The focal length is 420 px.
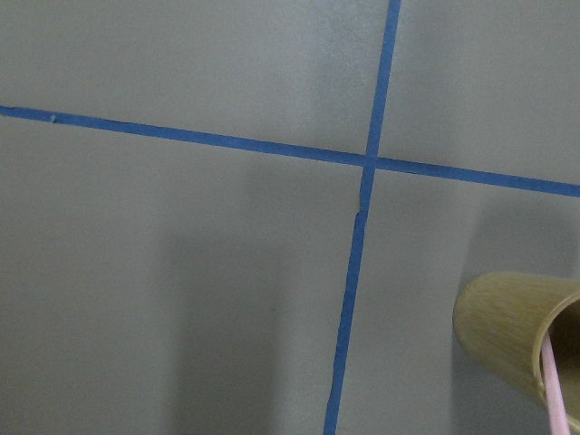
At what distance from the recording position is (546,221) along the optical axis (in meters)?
0.350

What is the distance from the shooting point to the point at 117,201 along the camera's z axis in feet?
1.226

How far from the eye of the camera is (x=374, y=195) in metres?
0.360

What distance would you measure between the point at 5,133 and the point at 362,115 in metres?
0.324

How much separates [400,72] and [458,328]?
8.68 inches

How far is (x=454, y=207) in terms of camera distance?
13.98 inches

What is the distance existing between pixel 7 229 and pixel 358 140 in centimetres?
32.5

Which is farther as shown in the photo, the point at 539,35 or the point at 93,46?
the point at 93,46

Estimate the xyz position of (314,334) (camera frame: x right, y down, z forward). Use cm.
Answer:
(1.9, 10.1, 35.7)

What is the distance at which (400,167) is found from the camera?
1.181 ft

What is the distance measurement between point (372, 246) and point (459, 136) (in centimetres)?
11.9

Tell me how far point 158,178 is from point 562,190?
0.346 m

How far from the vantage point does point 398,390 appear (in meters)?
0.350

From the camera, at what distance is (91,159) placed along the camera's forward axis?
0.377 metres

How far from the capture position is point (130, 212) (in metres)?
0.372

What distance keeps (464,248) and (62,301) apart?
353mm

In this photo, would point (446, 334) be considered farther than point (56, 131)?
No

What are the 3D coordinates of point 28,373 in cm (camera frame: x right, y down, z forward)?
(-23.3, 14.0, 37.0)

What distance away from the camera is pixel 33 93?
384 mm

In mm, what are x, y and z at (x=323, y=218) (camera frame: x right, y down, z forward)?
(28, 2, 362)

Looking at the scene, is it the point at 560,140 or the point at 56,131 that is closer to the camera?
the point at 560,140
